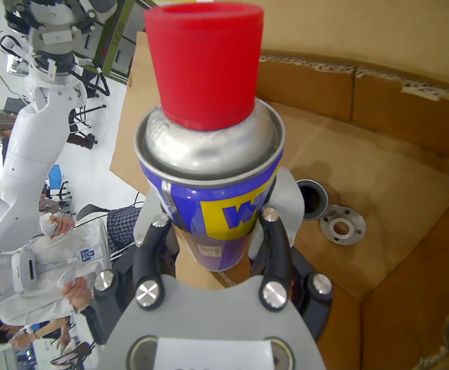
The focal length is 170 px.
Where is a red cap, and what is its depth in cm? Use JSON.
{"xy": [205, 48], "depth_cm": 4.3}
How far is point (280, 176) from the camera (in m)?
0.105
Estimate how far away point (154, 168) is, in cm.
6.5
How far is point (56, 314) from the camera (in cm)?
67.8
